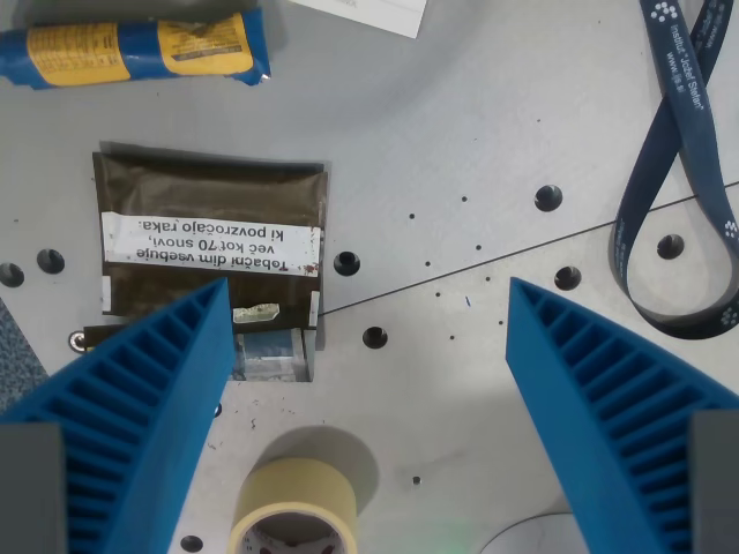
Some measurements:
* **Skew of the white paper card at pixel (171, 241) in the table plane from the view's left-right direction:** 5°
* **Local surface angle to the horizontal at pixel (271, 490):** 90°
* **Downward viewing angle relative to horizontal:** 67°
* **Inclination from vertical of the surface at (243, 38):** 58°
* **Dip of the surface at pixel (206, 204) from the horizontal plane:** 5°
